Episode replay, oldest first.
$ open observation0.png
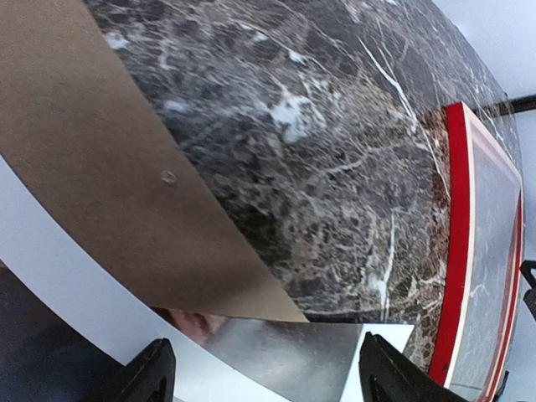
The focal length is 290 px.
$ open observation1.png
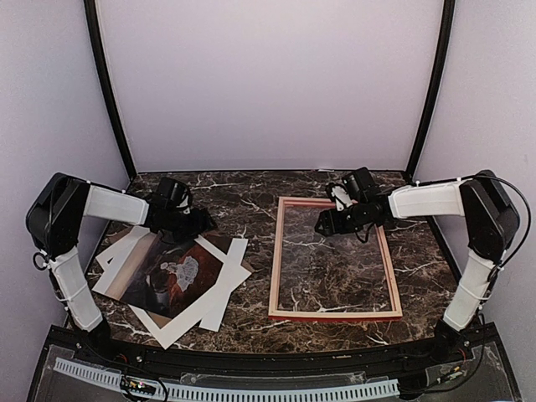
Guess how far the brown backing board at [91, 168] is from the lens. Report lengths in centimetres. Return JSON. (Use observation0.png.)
{"estimate_cm": 8.9}
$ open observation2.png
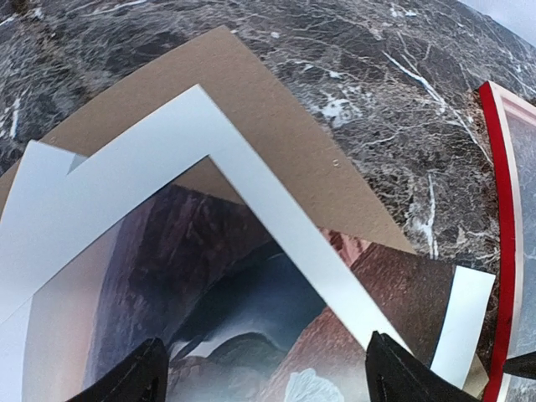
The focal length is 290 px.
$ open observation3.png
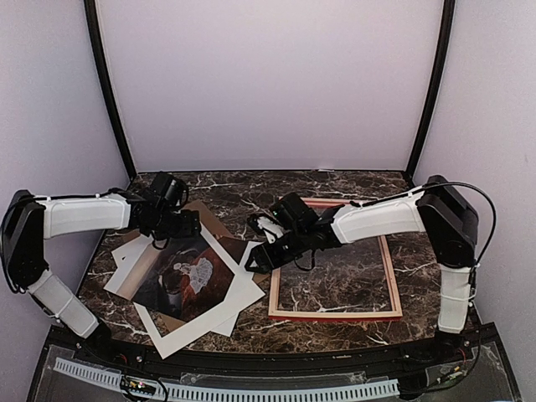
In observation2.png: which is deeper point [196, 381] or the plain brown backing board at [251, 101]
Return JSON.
{"estimate": "plain brown backing board at [251, 101]"}
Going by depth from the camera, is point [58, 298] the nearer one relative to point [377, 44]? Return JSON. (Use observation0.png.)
{"estimate": true}
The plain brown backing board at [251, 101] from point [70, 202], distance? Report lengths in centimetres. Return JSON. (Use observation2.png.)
{"estimate_cm": 14.6}
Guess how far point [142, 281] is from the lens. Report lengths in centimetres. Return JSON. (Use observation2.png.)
{"estimate_cm": 16.4}
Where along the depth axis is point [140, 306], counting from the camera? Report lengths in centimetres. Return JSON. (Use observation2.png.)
{"estimate_cm": 16.1}
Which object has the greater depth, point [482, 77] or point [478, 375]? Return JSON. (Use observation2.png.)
{"estimate": "point [482, 77]"}
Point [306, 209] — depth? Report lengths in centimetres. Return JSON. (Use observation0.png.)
{"estimate_cm": 13.7}
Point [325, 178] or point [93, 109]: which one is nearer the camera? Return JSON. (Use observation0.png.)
{"estimate": "point [93, 109]"}
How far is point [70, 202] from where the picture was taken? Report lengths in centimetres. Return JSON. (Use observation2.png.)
{"estimate_cm": 16.7}
